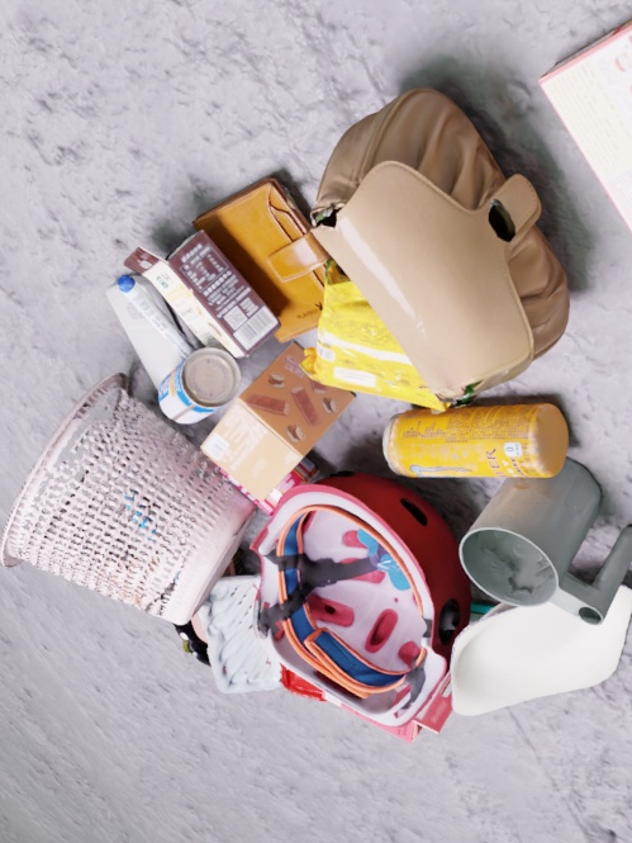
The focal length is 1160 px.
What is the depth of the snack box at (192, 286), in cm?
99.5
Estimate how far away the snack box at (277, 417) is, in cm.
104.5
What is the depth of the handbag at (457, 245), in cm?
78.5
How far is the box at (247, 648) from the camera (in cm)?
128.9
